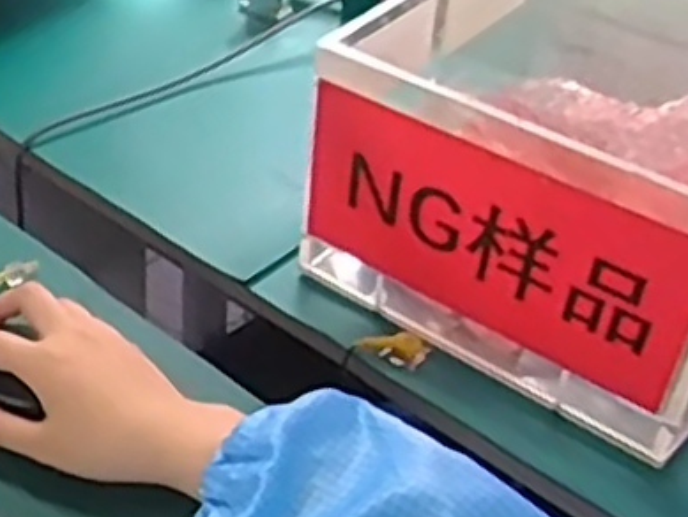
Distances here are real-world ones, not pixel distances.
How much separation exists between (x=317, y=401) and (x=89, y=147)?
408 mm

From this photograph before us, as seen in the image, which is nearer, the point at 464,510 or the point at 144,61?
the point at 464,510

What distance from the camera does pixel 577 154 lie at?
583 millimetres

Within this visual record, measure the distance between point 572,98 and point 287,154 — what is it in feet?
0.70

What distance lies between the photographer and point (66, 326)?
22.40 inches

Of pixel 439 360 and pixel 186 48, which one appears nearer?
pixel 439 360

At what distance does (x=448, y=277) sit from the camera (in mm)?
671

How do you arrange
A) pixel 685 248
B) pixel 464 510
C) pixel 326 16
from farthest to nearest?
pixel 326 16 > pixel 685 248 > pixel 464 510

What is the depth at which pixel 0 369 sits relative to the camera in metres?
0.56

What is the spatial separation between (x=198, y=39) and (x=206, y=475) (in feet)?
1.91

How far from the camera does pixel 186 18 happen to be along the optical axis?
3.378ft

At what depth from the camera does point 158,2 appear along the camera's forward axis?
40.93 inches

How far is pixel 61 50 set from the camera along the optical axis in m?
1.03

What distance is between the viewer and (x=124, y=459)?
1.758 feet

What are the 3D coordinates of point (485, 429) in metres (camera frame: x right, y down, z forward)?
(0.077, 0.098, 0.662)

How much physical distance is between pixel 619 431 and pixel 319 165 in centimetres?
22.7

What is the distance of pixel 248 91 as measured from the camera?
918 mm

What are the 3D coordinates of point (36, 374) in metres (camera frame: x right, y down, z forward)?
(-0.155, 0.058, 0.549)

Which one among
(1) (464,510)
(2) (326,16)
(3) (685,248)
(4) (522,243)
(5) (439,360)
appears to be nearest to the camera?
(1) (464,510)

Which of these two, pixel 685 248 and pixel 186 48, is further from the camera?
pixel 186 48

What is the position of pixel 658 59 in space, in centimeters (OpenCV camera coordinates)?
(19.5, -12.6, 79.6)

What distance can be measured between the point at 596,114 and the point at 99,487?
0.38 metres

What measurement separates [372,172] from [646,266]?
0.16 meters
